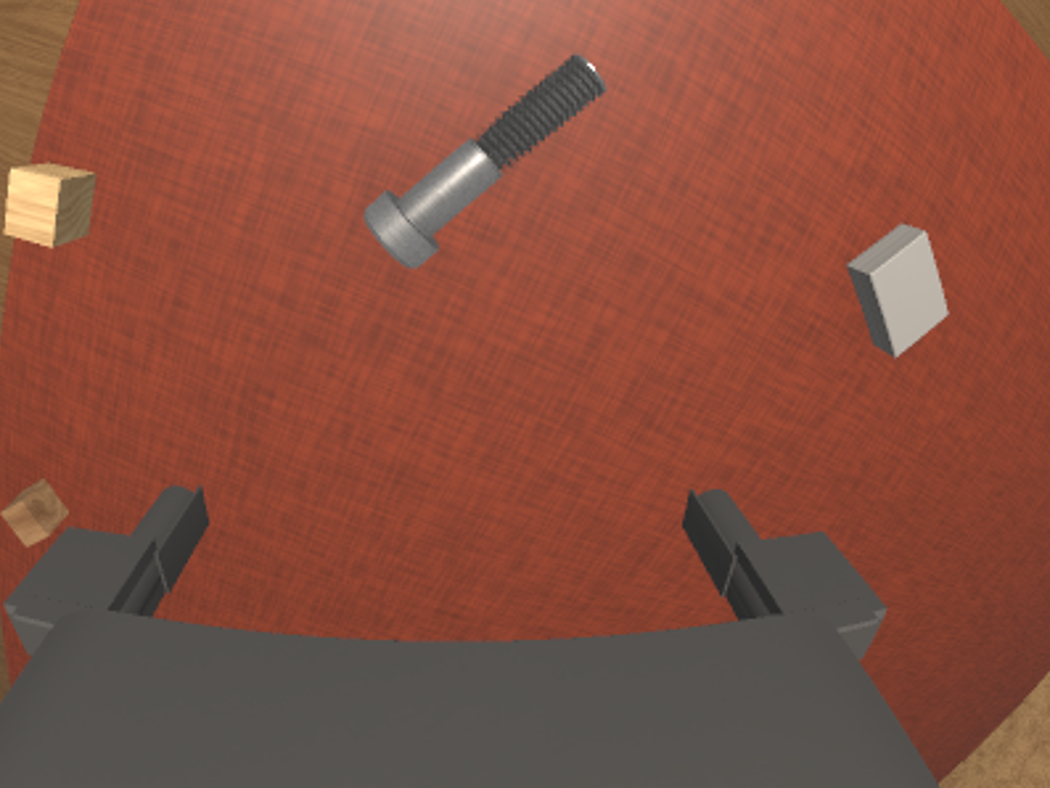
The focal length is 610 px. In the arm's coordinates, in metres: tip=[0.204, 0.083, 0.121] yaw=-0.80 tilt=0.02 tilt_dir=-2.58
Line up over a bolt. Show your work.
Bolt: pixel (480, 162)
Where the gripper would land: (448, 349)
Gap right in the image ≈ 0.008 m
Gap up in the image ≈ 0.066 m
Image right, in the arm's axes = (cos(yaw), sin(yaw)) = (cos(-0.80), sin(-0.80)) = (0.697, -0.717)
Image up, in the arm's axes = (-sin(yaw), cos(yaw)) = (0.717, 0.697)
Move = gap right × image right + gap up × image up = 0.008 × (0.697, -0.717) + 0.066 × (0.717, 0.697) = (0.053, 0.040) m
Goal = tip + move = (0.204, 0.083) + (0.053, 0.040) = (0.257, 0.123) m
Length of the move = √(0.053² + 0.040²) = 0.066 m
Lined up before the move (within 0.02 m)? 0.066 ≥ 0.02, so no
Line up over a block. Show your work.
Block: pixel (897, 289)
Where the gripper would land: (448, 349)
Gap right in the image ≈ 0.171 m
Gap up in the image ≈ 0.032 m
Image right, in the arm's axes = (cos(yaw), sin(yaw)) = (cos(-0.80), sin(-0.80)) = (0.697, -0.717)
Image up, in the arm's axes = (-sin(yaw), cos(yaw)) = (0.717, 0.697)
Move = gap right × image right + gap up × image up = 0.171 × (0.697, -0.717) + 0.032 × (0.717, 0.697) = (0.142, -0.100) m
Goal = tip + move = (0.204, 0.083) + (0.142, -0.100) = (0.346, -0.017) m
Length of the move = √(0.142² + (-0.100)²) = 0.174 m
Lined up before the move (within 0.02 m)? 0.174 ≥ 0.02, so no
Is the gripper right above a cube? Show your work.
Cube: pixel (48, 204)
Where the gripper would land: (448, 349)
Gap right in the image ≈ -0.136 m
Gap up in the image ≈ 0.058 m
Image right, in the arm's axes = (cos(yaw), sin(yaw)) = (cos(-0.80), sin(-0.80)) = (0.697, -0.717)
Image up, in the arm's axes = (-sin(yaw), cos(yaw)) = (0.717, 0.697)
Move = gap right × image right + gap up × image up = -0.136 × (0.697, -0.717) + 0.058 × (0.717, 0.697) = (-0.053, 0.138) m
Goal = tip + move = (0.204, 0.083) + (-0.053, 0.138) = (0.151, 0.221) m
Length of the move = √((-0.053)² + 0.138²) = 0.148 m
Lined up (within 0.02 m)? 0.148 ≥ 0.02, so no
